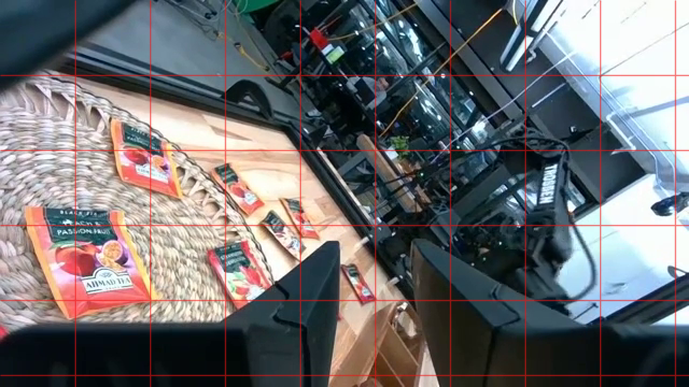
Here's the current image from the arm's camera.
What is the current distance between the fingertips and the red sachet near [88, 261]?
20.7 centimeters

